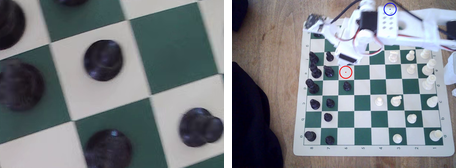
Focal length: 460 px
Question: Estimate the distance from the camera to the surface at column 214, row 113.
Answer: 8.5 inches

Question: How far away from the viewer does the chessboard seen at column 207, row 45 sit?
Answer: 8.5 inches

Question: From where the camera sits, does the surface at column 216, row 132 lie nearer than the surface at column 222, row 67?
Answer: yes

